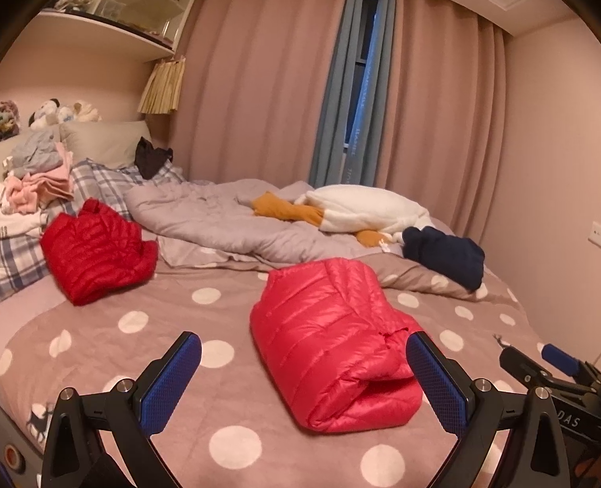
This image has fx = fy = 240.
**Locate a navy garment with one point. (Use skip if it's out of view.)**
(446,257)

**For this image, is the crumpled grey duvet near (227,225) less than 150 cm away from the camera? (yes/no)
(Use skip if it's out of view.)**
yes

